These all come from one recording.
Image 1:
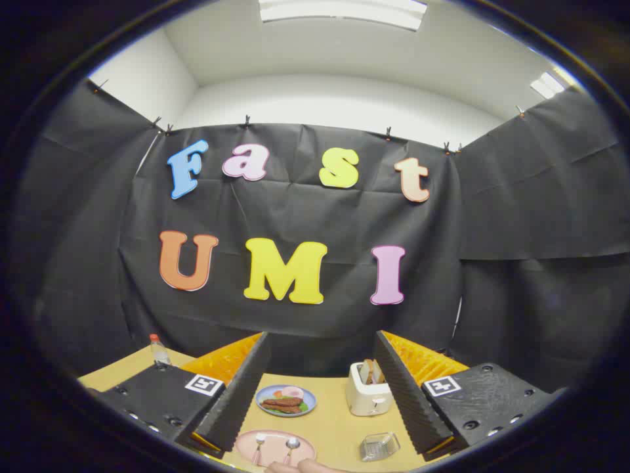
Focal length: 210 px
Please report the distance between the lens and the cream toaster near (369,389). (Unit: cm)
42.2

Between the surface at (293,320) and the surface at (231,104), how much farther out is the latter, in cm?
25.5

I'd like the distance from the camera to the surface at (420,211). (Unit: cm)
94.4

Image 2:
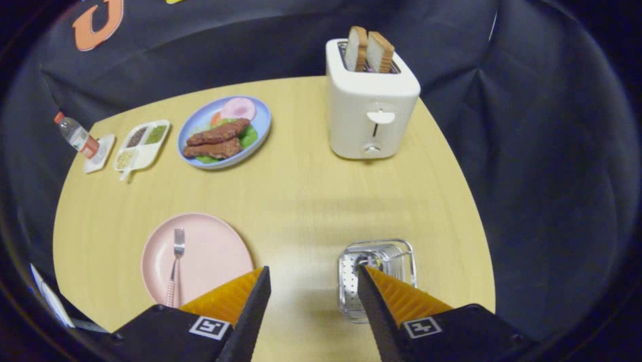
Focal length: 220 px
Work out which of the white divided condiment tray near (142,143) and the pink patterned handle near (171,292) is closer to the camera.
pink patterned handle

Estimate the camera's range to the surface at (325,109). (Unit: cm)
46.2

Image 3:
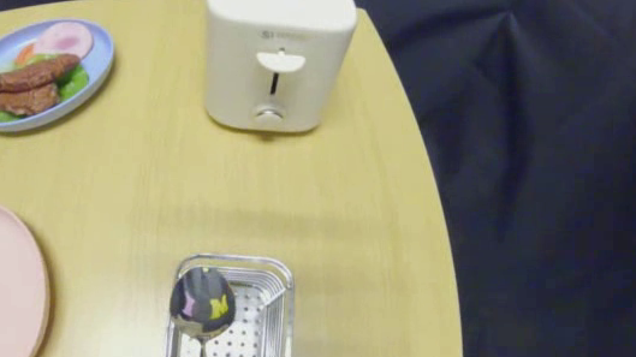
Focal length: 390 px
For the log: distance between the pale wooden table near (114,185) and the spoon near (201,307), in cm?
23.7

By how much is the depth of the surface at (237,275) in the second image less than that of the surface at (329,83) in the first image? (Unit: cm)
87.0

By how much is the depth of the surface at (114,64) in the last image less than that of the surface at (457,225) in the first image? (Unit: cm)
48.2

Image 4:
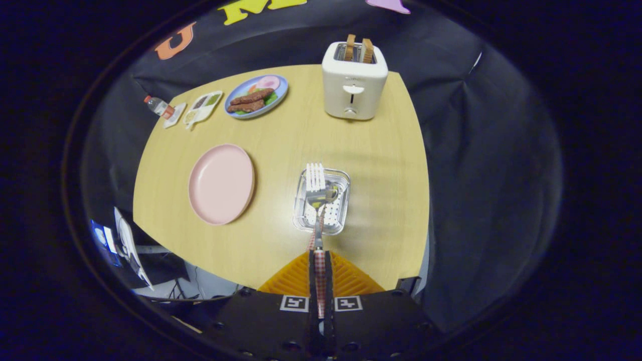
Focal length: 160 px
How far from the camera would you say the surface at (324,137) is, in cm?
36.2

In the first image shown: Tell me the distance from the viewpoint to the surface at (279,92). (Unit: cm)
111.0

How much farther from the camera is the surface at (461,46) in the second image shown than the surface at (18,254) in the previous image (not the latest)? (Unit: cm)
21.3

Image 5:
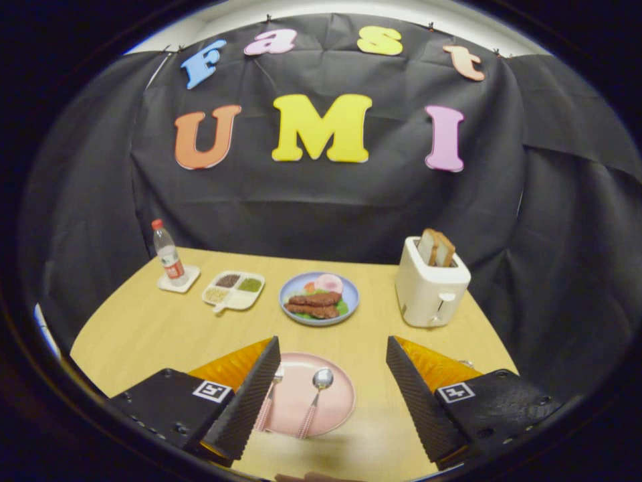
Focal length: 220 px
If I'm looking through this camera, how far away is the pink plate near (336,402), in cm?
26.5

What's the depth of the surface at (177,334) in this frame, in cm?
38.5

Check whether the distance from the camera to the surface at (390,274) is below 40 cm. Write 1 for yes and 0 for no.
0

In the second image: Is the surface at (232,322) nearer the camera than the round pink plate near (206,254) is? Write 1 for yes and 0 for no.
1

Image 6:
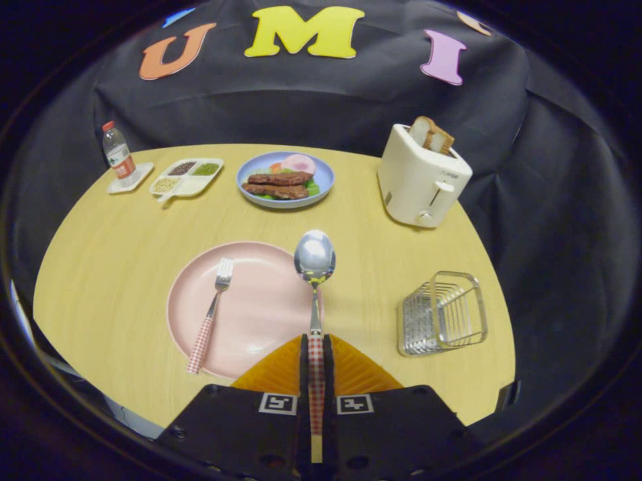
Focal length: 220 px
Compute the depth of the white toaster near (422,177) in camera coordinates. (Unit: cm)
32.1

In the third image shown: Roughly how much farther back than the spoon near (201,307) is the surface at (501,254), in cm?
70.3

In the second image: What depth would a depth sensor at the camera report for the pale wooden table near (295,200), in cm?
35.0

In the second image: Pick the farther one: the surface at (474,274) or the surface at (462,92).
surface at (462,92)

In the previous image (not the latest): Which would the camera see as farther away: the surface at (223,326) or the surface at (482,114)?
surface at (482,114)

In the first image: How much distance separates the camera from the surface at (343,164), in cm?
97.2

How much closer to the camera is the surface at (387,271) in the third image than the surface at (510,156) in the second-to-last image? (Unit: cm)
19.4

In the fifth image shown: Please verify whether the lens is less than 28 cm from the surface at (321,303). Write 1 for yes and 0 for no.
0

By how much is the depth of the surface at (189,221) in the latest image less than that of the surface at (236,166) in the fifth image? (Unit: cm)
35.9

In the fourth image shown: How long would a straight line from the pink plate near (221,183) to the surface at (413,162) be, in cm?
46.6

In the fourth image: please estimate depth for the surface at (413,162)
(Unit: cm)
33.5

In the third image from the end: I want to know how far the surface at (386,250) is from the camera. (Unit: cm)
29.5

